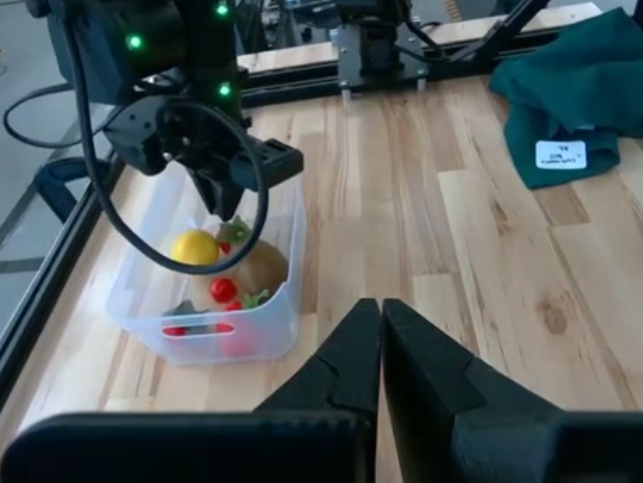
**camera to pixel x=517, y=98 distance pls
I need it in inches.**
Approximately 21.3 inches.

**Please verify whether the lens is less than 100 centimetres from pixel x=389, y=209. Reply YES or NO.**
YES.

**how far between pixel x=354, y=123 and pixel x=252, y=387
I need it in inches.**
Approximately 15.0 inches.

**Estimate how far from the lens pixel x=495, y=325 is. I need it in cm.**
Approximately 36.8 centimetres.

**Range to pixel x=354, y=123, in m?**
Approximately 0.612 metres.

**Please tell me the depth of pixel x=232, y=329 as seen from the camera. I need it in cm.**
Approximately 35.6 centimetres.

